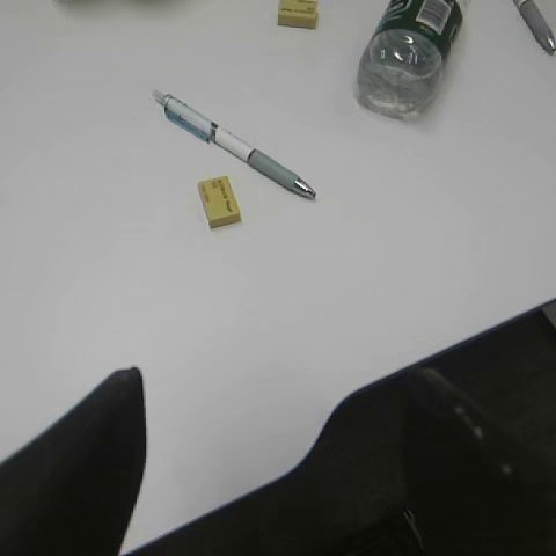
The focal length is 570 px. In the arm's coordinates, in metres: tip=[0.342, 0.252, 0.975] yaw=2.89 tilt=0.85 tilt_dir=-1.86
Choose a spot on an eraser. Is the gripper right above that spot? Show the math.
Eraser: pixel (221, 203)
Where the gripper would land: (247, 499)
Error right in the picture ≈ -0.021 m
Error up in the picture ≈ 0.181 m
Picture right, in the arm's axes = (cos(yaw), sin(yaw)) = (cos(2.89), sin(2.89)) = (-0.969, 0.249)
Picture up, in the arm's axes = (-sin(yaw), cos(yaw)) = (-0.249, -0.969)
Move = error right × picture right + error up × picture up = -0.021 × (-0.969, 0.249) + 0.181 × (-0.249, -0.969) = (-0.025, -0.181) m
Target = tip + move = (0.342, 0.252) + (-0.025, -0.181) = (0.317, 0.071) m
Length of the move = √((-0.025)² + (-0.181)²) = 0.183 m
Lined up (within 0.02 m)? 0.183 ≥ 0.02, so no
